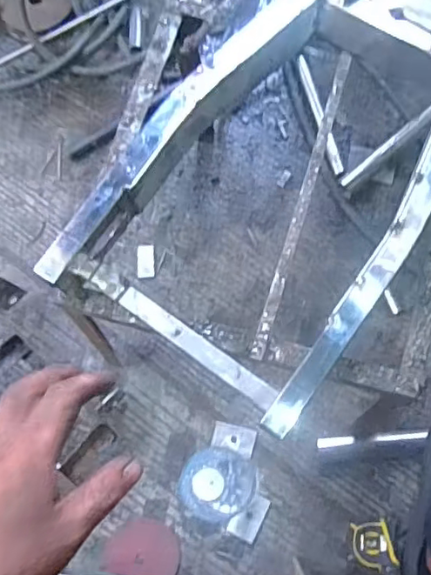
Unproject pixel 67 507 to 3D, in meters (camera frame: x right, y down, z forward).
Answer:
(-0.077, 0.116, 0.302)

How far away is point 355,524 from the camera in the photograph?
723 mm

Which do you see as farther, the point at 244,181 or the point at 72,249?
the point at 244,181

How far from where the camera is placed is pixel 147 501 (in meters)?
0.788

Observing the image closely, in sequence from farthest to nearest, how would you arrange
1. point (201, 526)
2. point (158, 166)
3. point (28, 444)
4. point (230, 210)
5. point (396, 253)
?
1. point (230, 210)
2. point (201, 526)
3. point (158, 166)
4. point (396, 253)
5. point (28, 444)

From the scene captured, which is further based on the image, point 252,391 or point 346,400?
point 346,400

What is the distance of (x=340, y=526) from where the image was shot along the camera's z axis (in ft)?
2.449

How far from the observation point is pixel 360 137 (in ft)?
3.031

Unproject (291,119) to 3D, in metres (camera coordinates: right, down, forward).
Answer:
(0.127, -0.272, 0.942)

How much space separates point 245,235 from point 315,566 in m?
0.493

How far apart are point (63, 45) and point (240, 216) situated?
411 millimetres

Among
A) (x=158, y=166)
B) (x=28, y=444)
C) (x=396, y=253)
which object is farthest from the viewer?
(x=158, y=166)

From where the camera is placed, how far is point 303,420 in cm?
79.9

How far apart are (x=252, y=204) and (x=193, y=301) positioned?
0.182 meters

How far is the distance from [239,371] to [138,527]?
37.4 centimetres

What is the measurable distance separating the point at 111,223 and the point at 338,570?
538 mm

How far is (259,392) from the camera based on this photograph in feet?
1.731

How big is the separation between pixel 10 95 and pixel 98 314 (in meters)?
0.577

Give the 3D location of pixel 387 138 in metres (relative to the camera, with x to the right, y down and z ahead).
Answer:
(0.280, -0.240, 0.918)

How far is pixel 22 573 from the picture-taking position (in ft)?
0.901

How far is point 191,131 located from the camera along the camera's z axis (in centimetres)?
58.1

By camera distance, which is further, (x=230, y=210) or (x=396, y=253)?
(x=230, y=210)

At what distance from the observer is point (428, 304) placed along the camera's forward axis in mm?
547
